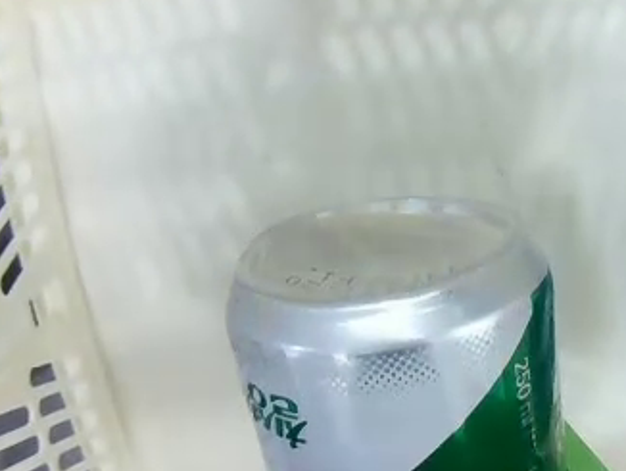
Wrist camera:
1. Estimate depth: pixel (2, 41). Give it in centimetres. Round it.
It's roughly 23 centimetres from the lens.
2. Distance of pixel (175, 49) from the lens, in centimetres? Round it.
Somewhere near 24 centimetres.
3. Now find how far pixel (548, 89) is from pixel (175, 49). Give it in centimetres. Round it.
Looks like 13 centimetres.
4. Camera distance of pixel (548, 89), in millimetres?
223 millimetres or so.
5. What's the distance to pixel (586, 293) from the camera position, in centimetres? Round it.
I'd say 24 centimetres.
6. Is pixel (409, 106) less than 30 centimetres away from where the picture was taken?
yes
